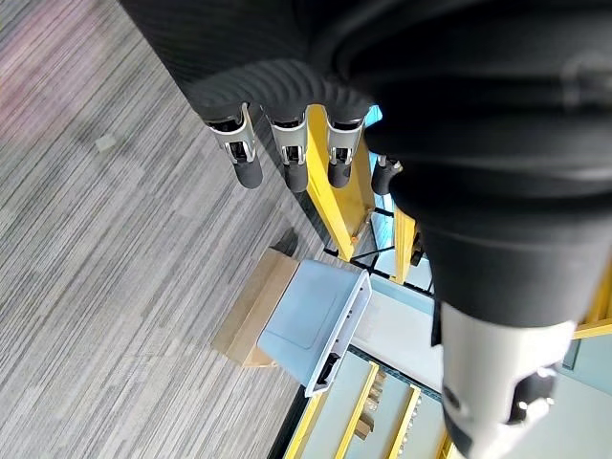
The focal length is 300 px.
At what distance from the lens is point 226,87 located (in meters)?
0.083

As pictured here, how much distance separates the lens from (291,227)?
130.1cm

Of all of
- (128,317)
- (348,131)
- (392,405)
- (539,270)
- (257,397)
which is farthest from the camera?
(392,405)

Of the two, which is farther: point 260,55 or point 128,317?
point 128,317

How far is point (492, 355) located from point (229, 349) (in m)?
1.135

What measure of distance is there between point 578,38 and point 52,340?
88.4cm

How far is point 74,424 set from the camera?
0.746 m

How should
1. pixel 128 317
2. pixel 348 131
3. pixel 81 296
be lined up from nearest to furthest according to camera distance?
1. pixel 348 131
2. pixel 81 296
3. pixel 128 317

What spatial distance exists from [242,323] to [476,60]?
1155mm

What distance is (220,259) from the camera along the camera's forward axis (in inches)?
39.17

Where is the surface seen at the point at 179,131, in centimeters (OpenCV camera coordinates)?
(-32.0, -27.6, 72.0)

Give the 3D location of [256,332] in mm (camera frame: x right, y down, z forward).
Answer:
(-204, 312, 1090)

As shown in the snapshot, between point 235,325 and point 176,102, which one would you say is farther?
point 235,325

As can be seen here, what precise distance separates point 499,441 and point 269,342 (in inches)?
41.47

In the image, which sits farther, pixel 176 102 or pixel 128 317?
pixel 128 317

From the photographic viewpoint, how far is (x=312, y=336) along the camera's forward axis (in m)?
1.040

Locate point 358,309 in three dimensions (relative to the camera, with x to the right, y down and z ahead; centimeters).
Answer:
(19.4, 26.9, 127.9)

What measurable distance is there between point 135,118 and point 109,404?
748 millimetres

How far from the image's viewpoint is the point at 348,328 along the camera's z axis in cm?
125.8

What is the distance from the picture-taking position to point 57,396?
0.692 metres

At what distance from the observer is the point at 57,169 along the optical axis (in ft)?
1.825

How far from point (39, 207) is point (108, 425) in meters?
0.641

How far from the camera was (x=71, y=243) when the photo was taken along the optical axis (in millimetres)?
620
